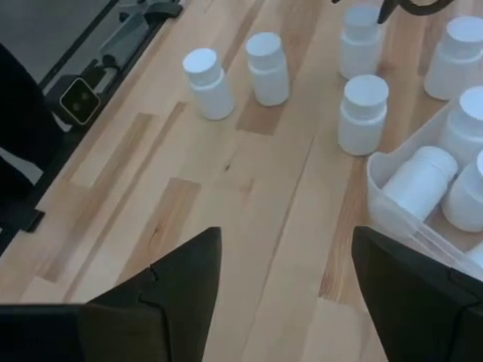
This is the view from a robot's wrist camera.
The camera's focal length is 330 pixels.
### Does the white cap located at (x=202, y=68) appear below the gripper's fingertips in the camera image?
no

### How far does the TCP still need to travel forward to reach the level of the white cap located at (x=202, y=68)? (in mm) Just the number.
243

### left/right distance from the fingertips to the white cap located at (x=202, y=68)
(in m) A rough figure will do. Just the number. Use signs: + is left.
+0.06

